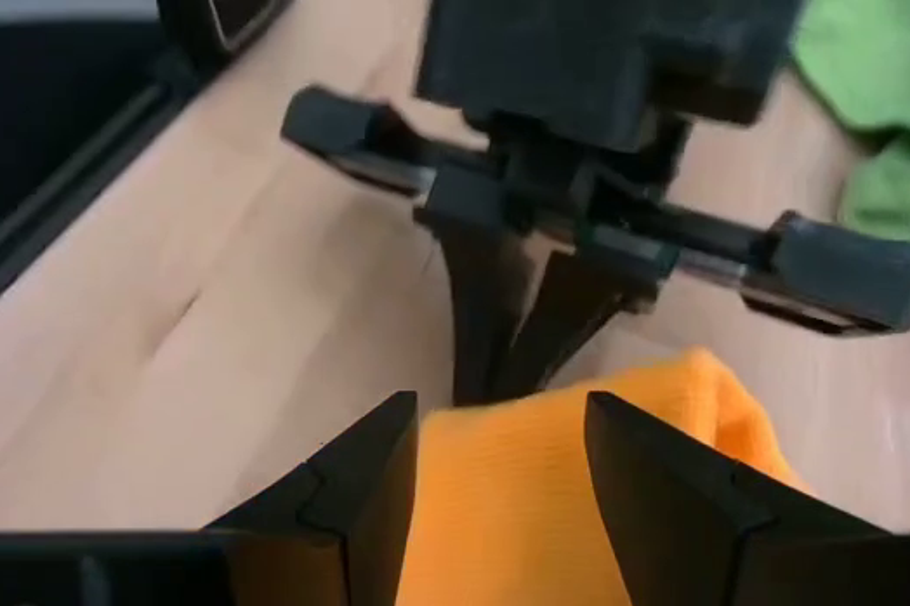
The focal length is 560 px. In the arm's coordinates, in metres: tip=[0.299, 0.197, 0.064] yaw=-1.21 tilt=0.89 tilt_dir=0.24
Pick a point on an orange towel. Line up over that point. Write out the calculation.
Orange towel: at (490, 457)
Going straight down, the gripper lands at: (451, 500)
Offset right in the picture ≈ 0.006 m
Offset up in the picture ≈ 0.003 m
Picture right, in the arm's axes = (cos(yaw), sin(yaw)) = (cos(-1.21), sin(-1.21)) = (0.353, -0.936)
Picture up, in the arm's axes = (-sin(yaw), cos(yaw)) = (0.936, 0.353)
Move = offset right × picture right + offset up × picture up = 0.006 × (0.353, -0.936) + 0.003 × (0.936, 0.353) = (0.005, -0.005) m
Goal = tip + move = (0.299, 0.197) + (0.005, -0.005) = (0.304, 0.192) m
Distance to move = √(0.005² + (-0.005)²) = 0.007 m
Lined up already (within 0.02 m)? 0.007 < 0.02, so yes
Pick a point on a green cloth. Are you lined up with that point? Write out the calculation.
Green cloth: at (876, 58)
Going straight down, the gripper lands at: (451, 500)
Offset right in the picture ≈ 0.257 m
Offset up in the picture ≈ 0.267 m
Picture right, in the arm's axes = (cos(yaw), sin(yaw)) = (cos(-1.21), sin(-1.21)) = (0.353, -0.936)
Picture up, in the arm's axes = (-sin(yaw), cos(yaw)) = (0.936, 0.353)
Move = offset right × picture right + offset up × picture up = 0.257 × (0.353, -0.936) + 0.267 × (0.936, 0.353) = (0.341, -0.146) m
Goal = tip + move = (0.299, 0.197) + (0.341, -0.146) = (0.640, 0.051) m
Distance to move = √(0.341² + (-0.146)²) = 0.371 m
Lined up (within 0.02 m)? 0.371 ≥ 0.02, so no
